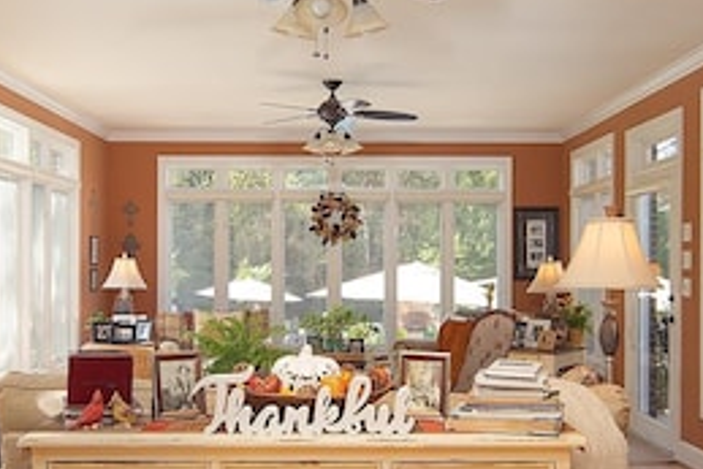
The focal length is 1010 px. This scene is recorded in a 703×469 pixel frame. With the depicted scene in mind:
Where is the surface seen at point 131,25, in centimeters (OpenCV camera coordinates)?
(-131, -124, 632)

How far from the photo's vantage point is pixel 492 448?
2.87 meters

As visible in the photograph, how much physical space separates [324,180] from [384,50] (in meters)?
3.97

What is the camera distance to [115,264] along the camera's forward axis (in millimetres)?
10214

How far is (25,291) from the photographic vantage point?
8516mm

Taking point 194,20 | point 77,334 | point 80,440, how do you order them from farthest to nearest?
point 77,334, point 194,20, point 80,440

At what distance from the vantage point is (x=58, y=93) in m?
8.73

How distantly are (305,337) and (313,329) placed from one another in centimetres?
22

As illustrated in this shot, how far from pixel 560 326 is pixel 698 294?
1615mm

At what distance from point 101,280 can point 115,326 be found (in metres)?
0.96

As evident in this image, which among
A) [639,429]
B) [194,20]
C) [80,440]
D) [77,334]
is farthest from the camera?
[77,334]

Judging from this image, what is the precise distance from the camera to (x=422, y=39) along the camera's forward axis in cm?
668

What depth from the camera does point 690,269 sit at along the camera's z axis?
7.05 m

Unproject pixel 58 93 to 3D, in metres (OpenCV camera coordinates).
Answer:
(-2.42, -1.15, 8.73)

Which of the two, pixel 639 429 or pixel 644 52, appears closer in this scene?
pixel 644 52

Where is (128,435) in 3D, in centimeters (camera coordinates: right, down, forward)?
(-65, 59, 297)

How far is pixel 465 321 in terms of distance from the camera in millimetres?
8096

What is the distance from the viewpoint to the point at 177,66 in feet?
24.7

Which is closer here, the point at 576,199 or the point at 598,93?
the point at 598,93

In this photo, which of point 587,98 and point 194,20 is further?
point 587,98

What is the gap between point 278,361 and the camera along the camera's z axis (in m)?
3.34

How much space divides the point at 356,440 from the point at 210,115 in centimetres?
726

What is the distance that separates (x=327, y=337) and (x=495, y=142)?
3684 mm
